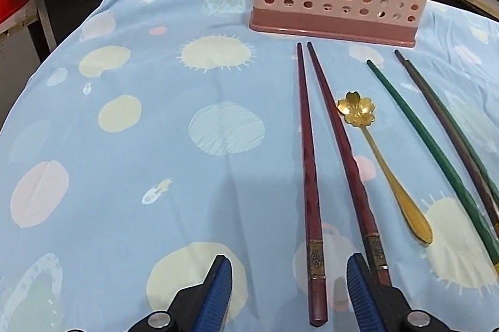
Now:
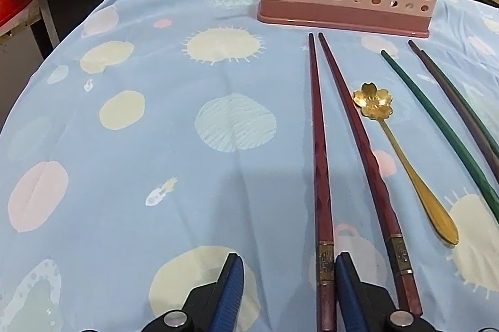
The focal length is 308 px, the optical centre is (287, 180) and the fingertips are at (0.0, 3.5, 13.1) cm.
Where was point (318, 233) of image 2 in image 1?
[309, 232]
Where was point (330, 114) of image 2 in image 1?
[316, 121]
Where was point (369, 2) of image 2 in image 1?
[357, 13]
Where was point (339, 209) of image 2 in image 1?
[324, 211]
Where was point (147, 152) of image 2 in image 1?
[143, 155]
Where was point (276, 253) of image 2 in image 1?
[265, 251]
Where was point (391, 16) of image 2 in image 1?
[379, 26]
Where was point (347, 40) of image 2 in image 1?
[335, 49]
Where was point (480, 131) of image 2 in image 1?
[459, 138]
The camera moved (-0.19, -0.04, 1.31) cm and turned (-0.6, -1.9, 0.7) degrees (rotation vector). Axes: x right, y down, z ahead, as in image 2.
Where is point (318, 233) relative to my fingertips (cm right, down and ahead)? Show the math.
In image 1: (309, 232)
Lens distortion: small
Corrected for the turn = (309, 232) rotated by (0.6, 1.9, -0.7) degrees = (320, 229)
Parallax in y = 229 - 233 = -4 px, too small to triangulate
Depth by eye ≈ 13.6 cm
Right of the camera = (x - centre x) · depth / focal length = (318 - 287) · 13.6 / 308 = 1.4 cm
Down from the camera = (y - centre y) · depth / focal length = (233 - 180) · 13.6 / 308 = 2.3 cm
From the fingertips = (right, down, depth) - fingertips = (1.4, 2.3, 13.6) - (0.0, 3.5, 13.1) = (1.4, -1.2, 0.5) cm
Is that point where the fingertips would close? maybe
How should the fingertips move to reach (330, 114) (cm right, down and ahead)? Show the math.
In image 1: (316, 121)
Lens distortion: small
Corrected for the turn = (316, 121) rotated by (0.6, 1.9, -0.7) degrees = (326, 117)
Parallax in x = 326 - 330 = -4 px, too small to triangulate
Depth by eye ≈ 18.9 cm
Right of the camera ≈ 2.7 cm
Down from the camera ≈ -4.2 cm
From the fingertips = (right, down, depth) - fingertips = (2.7, -4.2, 18.9) - (0.0, 3.5, 13.1) = (2.7, -7.7, 5.8) cm
Is that point where the fingertips would close? no
